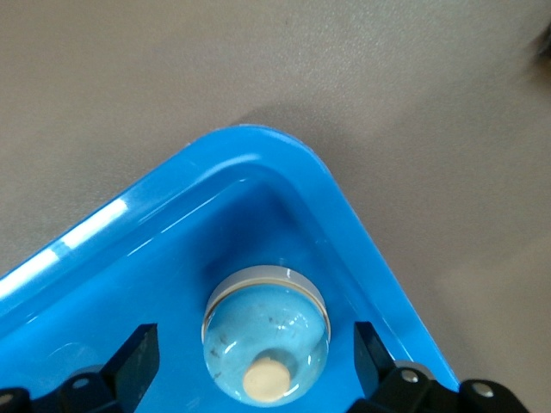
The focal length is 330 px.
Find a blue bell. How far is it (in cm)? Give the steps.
Position in the image: (265, 336)
Endpoints: (201, 336), (330, 336)
Size in pixels = 330 - 201 = 129 px
Real size: about 5.9 cm
Depth = focal length * real size / size in pixels = 330 * 5.9 / 129 = 15.1 cm
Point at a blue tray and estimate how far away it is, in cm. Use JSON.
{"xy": [284, 159], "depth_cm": 12.1}
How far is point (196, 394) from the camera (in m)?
0.19
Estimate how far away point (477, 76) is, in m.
0.15
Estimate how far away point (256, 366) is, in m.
0.13
